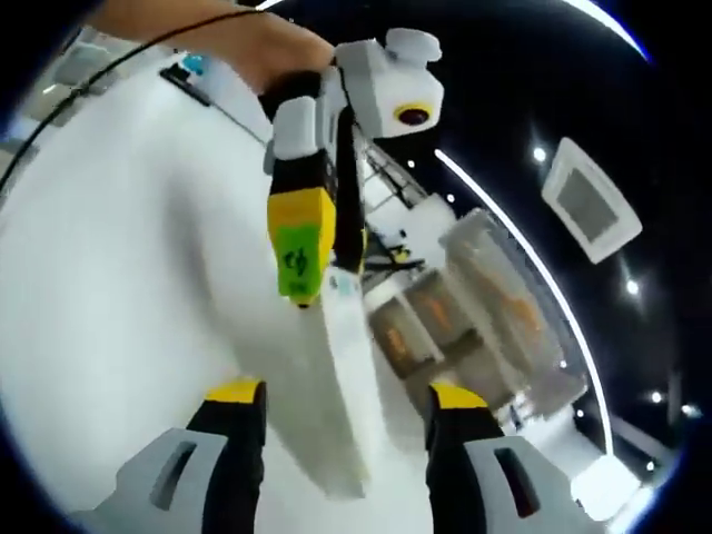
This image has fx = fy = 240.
The spot at pixel column 208, row 227 and the spot at pixel column 486, row 389: which of them is farther from the lens?
The spot at pixel column 486, row 389
I'm trying to figure out if the spot at pixel column 497, row 177 or the spot at pixel column 215, row 393 is closer to the camera. Which?
The spot at pixel column 215, row 393
Which one is deeper in the image, the spot at pixel column 306, row 436 or the spot at pixel column 231, row 112?
The spot at pixel column 231, row 112
Estimate depth: the spot at pixel column 494, row 166. Round it.
Approximately 256 cm
